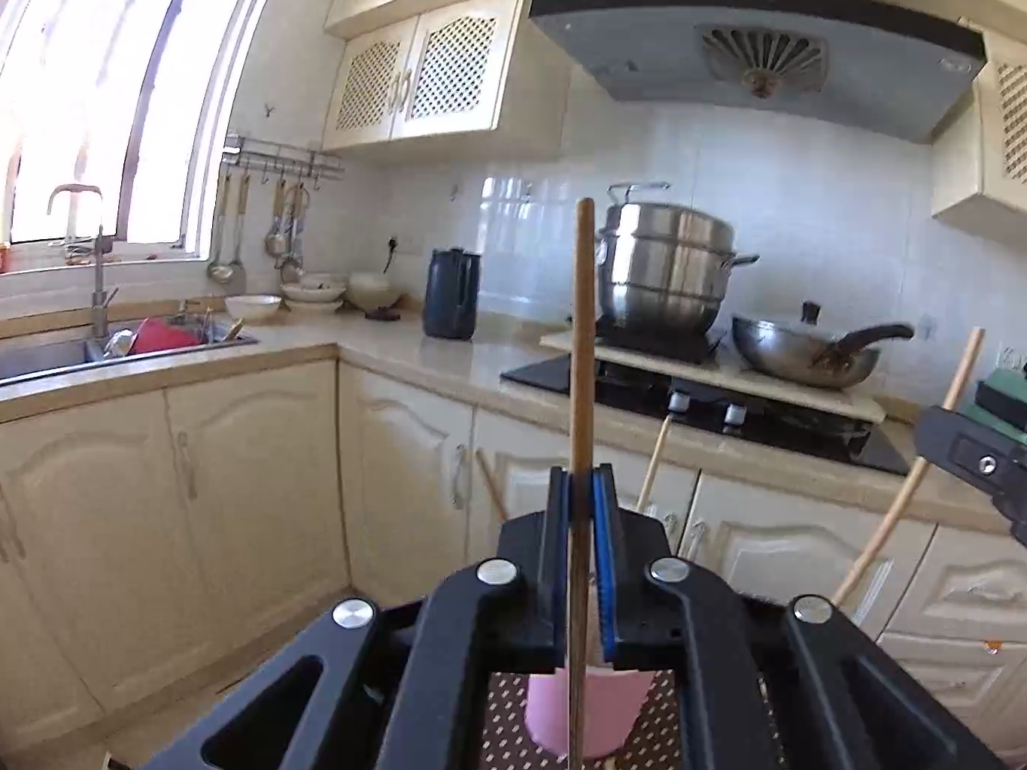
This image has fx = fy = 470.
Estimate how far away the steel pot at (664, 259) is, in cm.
86.5
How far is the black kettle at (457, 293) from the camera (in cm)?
120.7
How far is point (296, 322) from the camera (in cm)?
108.0
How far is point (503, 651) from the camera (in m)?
0.065
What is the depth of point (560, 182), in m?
1.267
